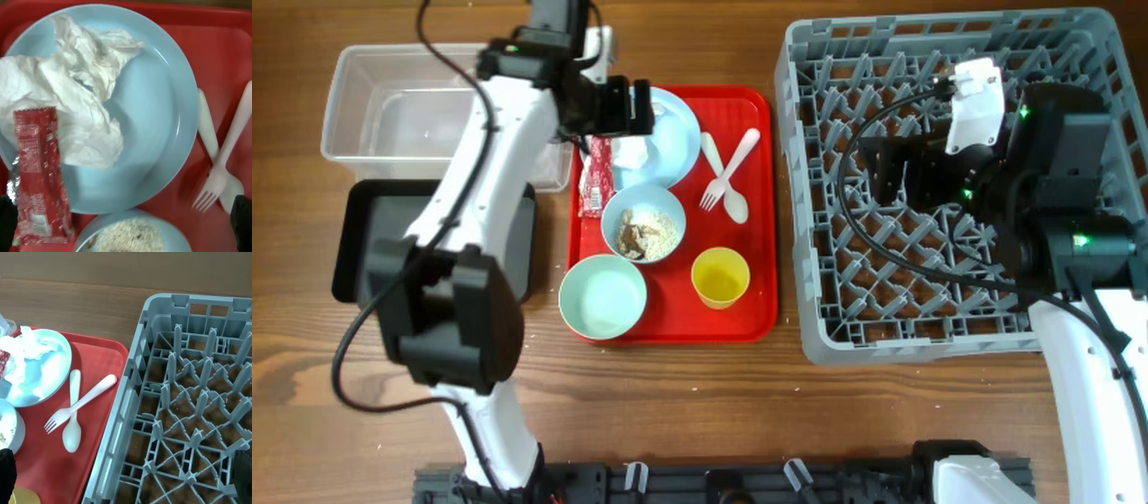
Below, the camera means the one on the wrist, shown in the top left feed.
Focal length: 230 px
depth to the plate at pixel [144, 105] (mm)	226
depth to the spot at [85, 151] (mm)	189
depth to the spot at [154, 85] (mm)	226
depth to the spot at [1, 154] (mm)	181
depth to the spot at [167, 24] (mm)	224
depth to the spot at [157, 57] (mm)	220
